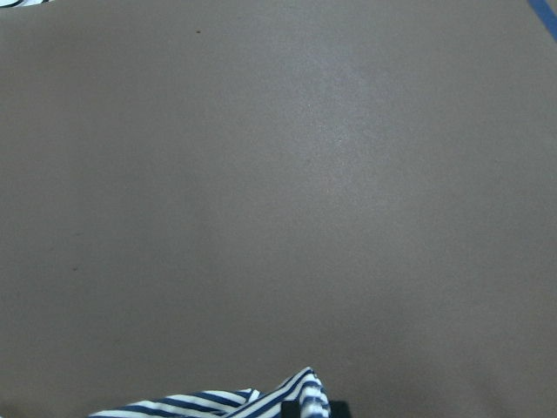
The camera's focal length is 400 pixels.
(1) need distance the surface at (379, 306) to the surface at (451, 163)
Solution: Around 0.095 metres
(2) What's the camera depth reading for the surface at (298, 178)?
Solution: Around 0.243 metres
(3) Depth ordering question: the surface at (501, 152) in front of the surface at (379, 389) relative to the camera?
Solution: No
